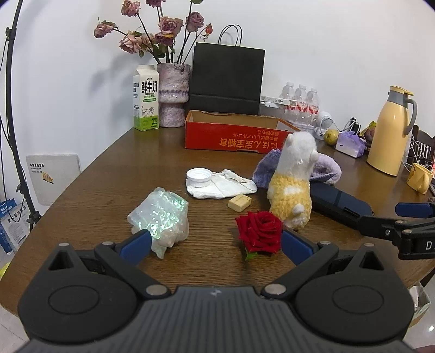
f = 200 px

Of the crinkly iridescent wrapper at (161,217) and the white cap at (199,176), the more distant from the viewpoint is the white cap.
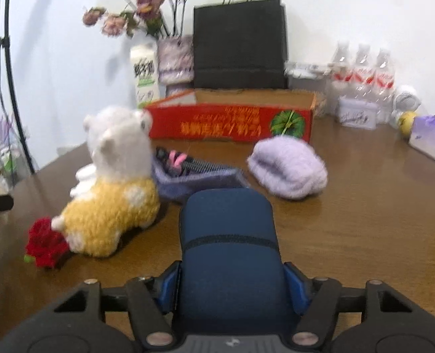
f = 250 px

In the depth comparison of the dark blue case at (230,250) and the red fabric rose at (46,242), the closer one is the dark blue case.
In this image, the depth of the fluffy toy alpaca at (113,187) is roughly 199 mm.
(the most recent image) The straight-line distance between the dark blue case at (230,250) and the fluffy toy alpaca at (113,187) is 130 mm.
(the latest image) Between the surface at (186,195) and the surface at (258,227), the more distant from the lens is the surface at (186,195).
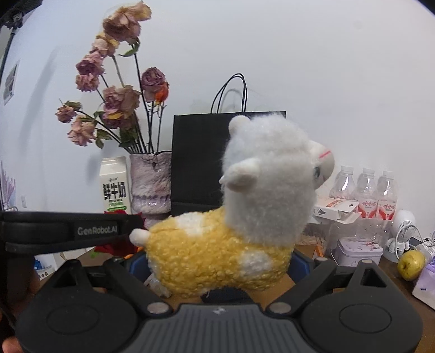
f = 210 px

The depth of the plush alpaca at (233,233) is 101 mm.
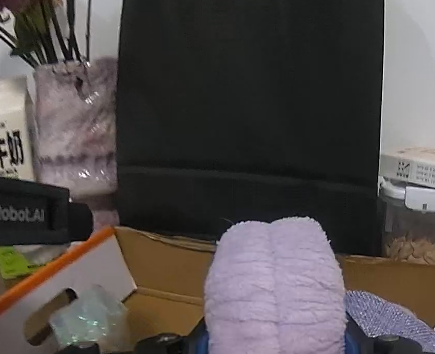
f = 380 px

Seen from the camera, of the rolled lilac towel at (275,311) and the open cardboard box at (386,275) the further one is the open cardboard box.
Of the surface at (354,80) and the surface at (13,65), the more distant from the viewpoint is the surface at (13,65).
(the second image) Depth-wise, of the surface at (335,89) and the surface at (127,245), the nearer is the surface at (127,245).
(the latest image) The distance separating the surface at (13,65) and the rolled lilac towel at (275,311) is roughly 628 mm.
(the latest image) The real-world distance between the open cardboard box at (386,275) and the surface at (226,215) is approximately 150 mm.
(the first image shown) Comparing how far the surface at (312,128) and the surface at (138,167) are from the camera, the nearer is the surface at (138,167).
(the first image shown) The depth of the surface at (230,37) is 672 mm.
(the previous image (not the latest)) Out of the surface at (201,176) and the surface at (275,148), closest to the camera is the surface at (275,148).
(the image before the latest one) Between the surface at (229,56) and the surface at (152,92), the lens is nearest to the surface at (152,92).
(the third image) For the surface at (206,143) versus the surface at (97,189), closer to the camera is the surface at (206,143).
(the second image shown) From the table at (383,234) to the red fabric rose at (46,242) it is 317 mm.
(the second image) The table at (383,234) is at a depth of 196 mm.
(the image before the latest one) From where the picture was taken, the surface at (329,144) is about 454 mm away.
